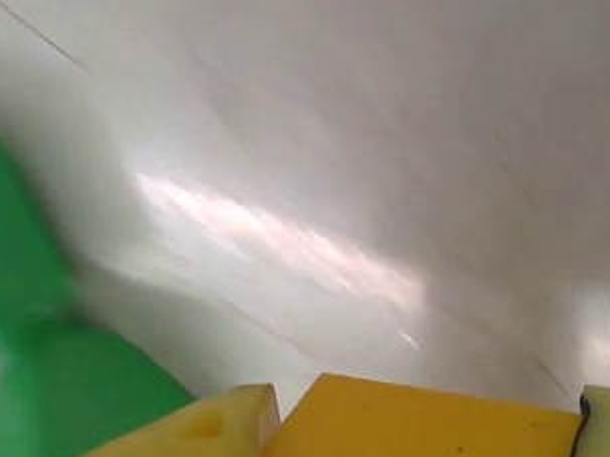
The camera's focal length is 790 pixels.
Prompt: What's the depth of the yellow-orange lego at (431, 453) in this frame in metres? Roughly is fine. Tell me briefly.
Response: About 0.08 m from the camera.

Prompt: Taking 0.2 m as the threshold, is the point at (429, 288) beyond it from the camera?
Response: Nope.

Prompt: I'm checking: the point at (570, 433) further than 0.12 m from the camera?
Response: Nope.

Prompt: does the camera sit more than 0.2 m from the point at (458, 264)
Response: Nope.

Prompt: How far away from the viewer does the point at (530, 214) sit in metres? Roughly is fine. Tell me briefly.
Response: 0.12 m, roughly.

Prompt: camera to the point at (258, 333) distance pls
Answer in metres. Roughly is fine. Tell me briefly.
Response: Around 0.14 m.

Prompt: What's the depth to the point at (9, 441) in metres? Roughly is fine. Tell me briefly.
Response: 0.13 m, roughly.

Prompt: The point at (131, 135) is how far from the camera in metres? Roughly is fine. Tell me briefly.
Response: 0.13 m.

